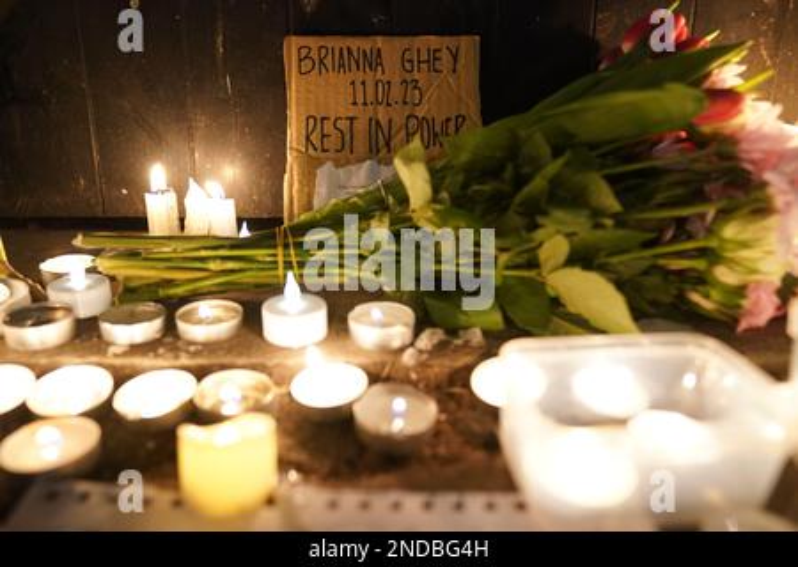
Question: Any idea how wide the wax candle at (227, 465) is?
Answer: 37 mm

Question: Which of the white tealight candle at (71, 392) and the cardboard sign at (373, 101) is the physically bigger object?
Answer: the cardboard sign

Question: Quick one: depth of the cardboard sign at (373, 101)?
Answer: 633 mm

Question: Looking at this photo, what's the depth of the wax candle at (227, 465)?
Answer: 355 mm

